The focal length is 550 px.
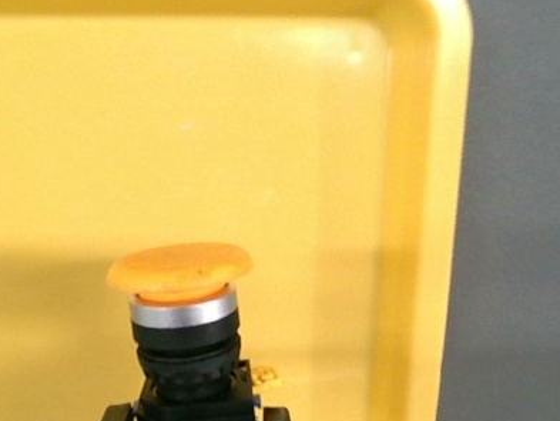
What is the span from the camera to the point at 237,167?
25.5 cm

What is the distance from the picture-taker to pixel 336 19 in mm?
251

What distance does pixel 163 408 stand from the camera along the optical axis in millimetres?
140

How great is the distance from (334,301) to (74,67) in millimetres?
162

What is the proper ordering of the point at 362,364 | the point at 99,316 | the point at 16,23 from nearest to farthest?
the point at 16,23, the point at 99,316, the point at 362,364

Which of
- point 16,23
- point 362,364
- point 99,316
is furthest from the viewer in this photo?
point 362,364

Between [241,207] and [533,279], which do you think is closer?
[241,207]

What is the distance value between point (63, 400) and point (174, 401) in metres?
0.149

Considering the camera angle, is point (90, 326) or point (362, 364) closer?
point (90, 326)

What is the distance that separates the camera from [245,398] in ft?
0.468

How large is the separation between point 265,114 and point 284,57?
2.6 cm

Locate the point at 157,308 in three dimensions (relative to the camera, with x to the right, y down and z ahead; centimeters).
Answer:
(-3.1, 2.5, 13.8)

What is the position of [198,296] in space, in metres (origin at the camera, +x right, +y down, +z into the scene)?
(-0.021, 0.023, 0.143)

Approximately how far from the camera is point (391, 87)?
0.259 m

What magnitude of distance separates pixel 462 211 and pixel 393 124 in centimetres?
5.6

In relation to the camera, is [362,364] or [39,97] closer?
[39,97]

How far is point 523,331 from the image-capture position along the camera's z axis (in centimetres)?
29.3

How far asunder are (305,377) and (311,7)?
17.4 centimetres

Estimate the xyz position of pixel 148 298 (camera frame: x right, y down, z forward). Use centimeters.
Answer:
(-3.5, 2.3, 14.3)

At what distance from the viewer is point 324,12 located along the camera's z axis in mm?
247

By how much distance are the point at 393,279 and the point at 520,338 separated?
8.3 cm

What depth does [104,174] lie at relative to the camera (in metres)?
0.246

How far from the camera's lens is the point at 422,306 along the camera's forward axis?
25.4 cm
